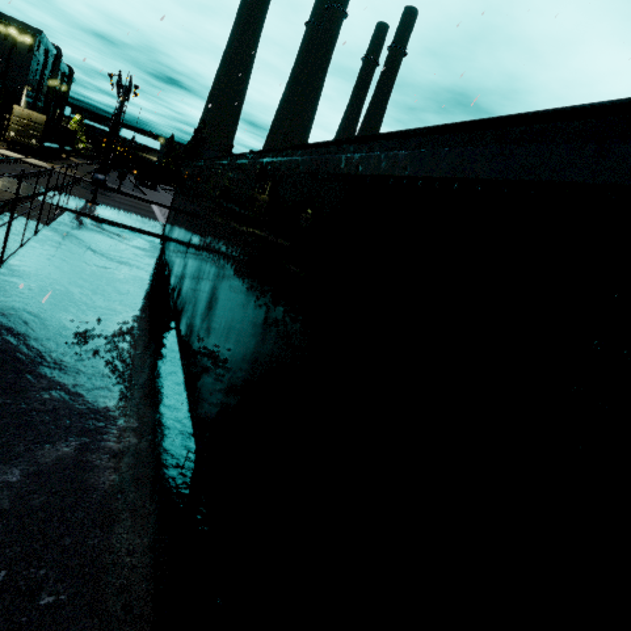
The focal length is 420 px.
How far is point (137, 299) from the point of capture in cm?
1145

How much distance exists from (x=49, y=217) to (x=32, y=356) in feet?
38.6

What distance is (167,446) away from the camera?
5.90 metres

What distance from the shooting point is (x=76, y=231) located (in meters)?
15.6

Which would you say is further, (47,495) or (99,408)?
(99,408)

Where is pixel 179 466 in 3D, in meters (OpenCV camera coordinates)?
(-1.76, 1.91, 5.60)

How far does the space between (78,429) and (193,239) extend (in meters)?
3.50

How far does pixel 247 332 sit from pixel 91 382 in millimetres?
4561

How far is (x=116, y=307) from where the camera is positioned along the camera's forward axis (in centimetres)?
1034

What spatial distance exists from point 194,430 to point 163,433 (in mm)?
2350

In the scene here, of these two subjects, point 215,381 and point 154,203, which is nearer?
point 215,381

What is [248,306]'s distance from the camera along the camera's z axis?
141 inches

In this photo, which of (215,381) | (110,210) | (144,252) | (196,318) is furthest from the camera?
(110,210)

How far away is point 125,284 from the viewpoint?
1247 centimetres

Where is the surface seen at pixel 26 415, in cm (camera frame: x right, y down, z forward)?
(-368, 124, 556)

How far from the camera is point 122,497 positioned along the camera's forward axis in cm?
479

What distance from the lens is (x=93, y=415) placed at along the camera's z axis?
6019mm

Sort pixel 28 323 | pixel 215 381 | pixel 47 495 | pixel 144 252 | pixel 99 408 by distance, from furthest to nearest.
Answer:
pixel 144 252 > pixel 28 323 > pixel 99 408 > pixel 47 495 > pixel 215 381

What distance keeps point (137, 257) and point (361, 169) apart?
52.1 feet

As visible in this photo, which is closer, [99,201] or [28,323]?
[28,323]

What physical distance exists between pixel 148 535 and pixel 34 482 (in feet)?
4.44

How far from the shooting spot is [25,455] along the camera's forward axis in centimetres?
490

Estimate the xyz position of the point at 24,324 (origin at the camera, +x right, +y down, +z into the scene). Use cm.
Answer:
(-494, 13, 728)
